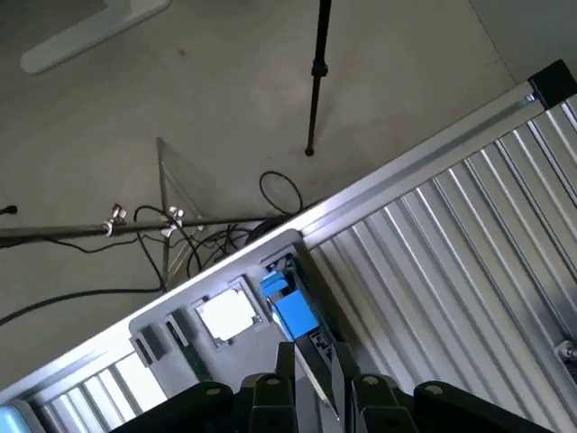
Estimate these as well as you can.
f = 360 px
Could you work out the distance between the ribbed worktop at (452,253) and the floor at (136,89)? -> 123.4 cm
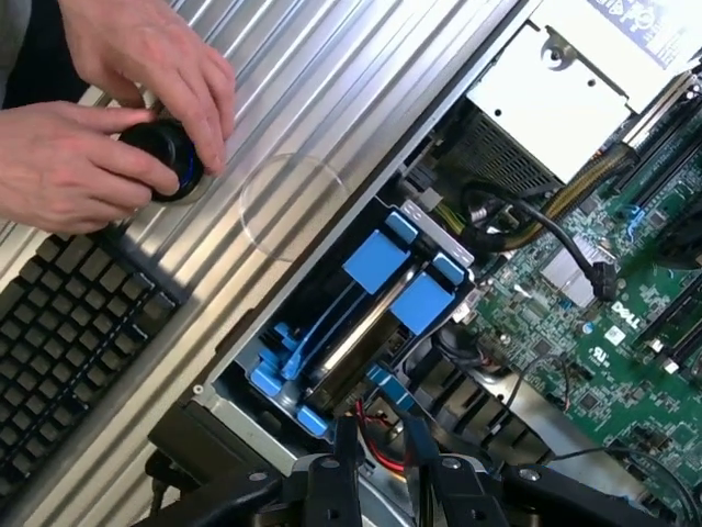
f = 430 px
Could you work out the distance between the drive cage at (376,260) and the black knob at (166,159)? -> 20.7 cm
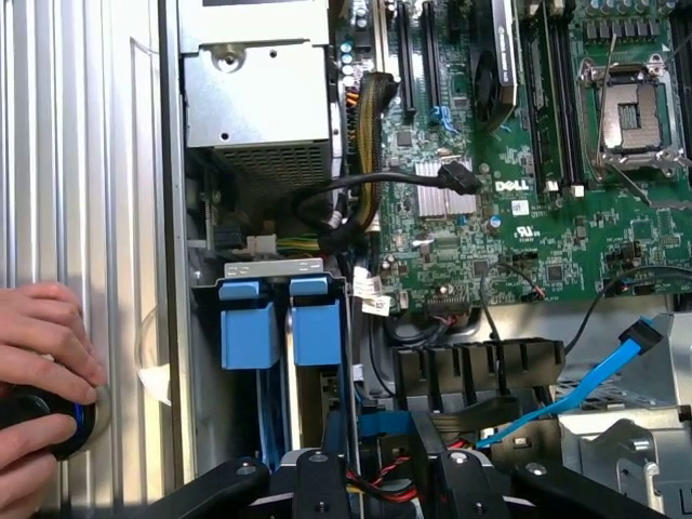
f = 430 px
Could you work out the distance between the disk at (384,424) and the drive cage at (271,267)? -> 10.3 cm
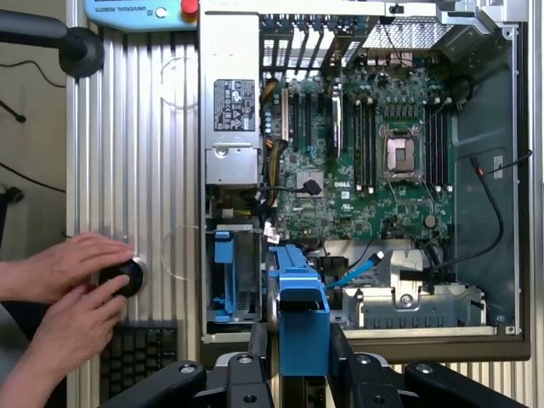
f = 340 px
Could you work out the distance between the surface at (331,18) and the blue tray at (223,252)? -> 32.4 cm
